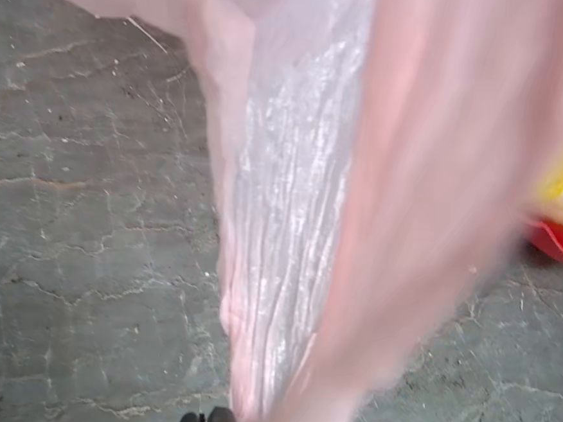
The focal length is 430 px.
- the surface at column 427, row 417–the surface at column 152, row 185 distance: 22.0 centimetres.
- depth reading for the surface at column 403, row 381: 29.6 centimetres.
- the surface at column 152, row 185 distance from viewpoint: 26.6 centimetres.
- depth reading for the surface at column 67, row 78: 26.6 centimetres.
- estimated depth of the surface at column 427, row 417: 29.4 centimetres.
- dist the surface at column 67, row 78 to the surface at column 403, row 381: 28.7 centimetres.
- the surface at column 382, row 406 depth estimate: 28.2 centimetres.
